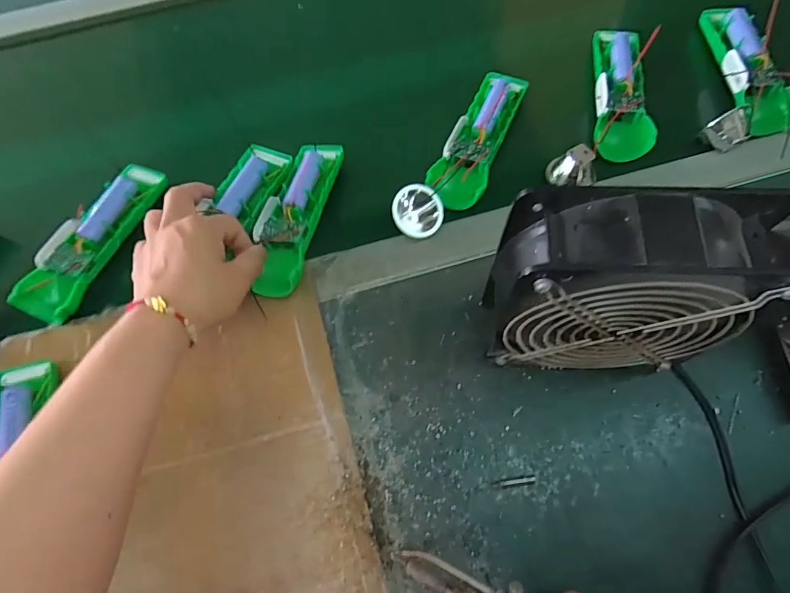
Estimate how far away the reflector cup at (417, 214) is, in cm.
38.0
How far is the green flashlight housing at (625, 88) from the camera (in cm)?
41.3
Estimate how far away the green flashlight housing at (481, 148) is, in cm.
40.6
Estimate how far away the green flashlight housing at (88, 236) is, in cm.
39.5
